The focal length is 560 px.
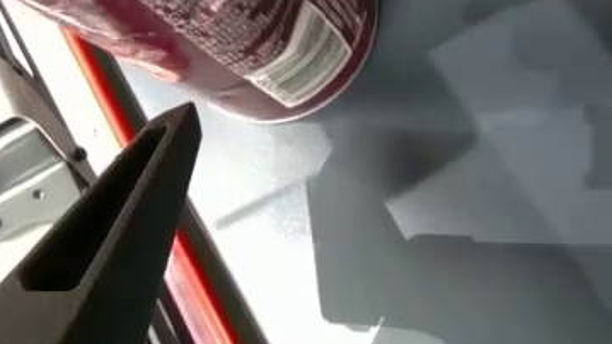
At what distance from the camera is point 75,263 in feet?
0.293

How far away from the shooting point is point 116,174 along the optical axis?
10.2cm

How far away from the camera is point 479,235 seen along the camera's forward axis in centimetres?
16.5

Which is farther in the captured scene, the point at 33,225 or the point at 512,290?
the point at 33,225

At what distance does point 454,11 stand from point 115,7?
0.118m

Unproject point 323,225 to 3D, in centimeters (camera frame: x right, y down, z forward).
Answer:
(0.6, 1.7, 18.0)

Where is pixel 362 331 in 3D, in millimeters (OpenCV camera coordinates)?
(18, 49, 173)

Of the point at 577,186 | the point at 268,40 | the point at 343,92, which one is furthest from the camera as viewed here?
the point at 343,92

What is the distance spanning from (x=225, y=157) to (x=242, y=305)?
4.9 centimetres

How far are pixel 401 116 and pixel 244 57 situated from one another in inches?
2.80

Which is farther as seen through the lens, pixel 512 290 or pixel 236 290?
pixel 236 290

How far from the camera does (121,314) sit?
0.090 m

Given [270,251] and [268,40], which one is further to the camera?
[270,251]

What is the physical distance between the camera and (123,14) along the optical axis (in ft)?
0.308

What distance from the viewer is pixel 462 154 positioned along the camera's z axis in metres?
0.170

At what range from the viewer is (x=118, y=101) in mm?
202

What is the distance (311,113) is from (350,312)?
0.063 meters

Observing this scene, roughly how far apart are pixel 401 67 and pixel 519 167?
4.9 cm

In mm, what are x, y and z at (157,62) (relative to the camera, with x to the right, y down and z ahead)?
(-29, -22, 115)

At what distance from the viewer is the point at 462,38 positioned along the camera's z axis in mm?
174

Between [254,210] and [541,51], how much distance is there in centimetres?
10.5

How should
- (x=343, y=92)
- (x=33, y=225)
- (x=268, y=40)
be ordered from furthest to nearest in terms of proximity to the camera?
1. (x=33, y=225)
2. (x=343, y=92)
3. (x=268, y=40)

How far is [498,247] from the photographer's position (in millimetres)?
163
